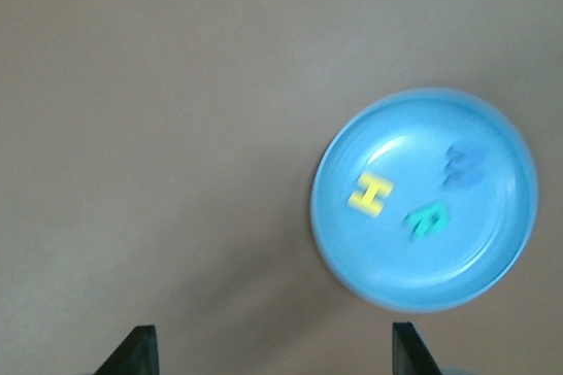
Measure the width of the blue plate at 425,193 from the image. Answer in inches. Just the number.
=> 8.0
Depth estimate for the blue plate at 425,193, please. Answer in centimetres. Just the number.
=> 37.4
